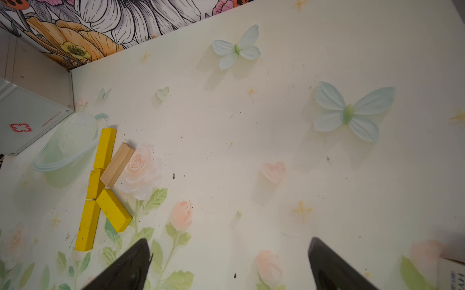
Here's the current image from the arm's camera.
Q: How wide does the hand have to open to take the shorter yellow block located at (115,212), in millimetres? Reply in plain English.
A: I'd put it at 39 millimetres.
